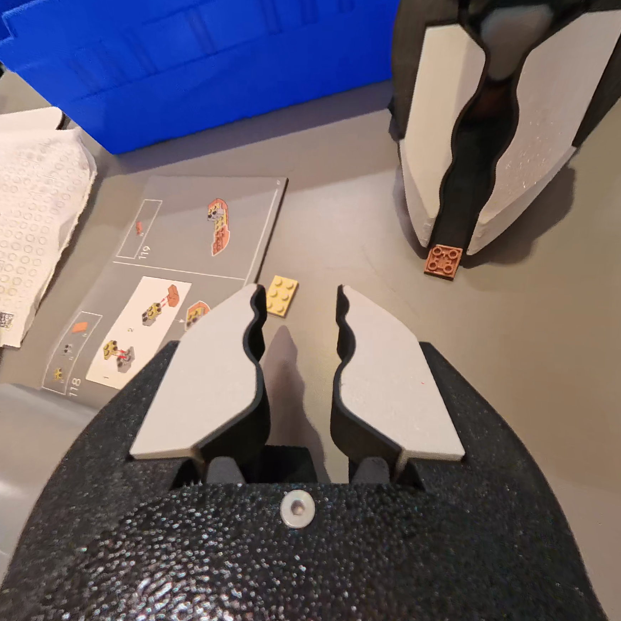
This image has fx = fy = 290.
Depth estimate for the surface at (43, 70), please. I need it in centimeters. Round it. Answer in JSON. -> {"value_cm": 19}
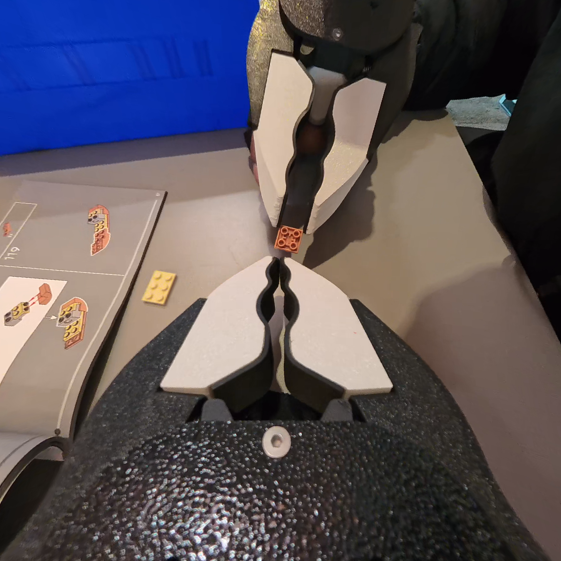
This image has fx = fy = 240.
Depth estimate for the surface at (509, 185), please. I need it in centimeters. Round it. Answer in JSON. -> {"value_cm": 21}
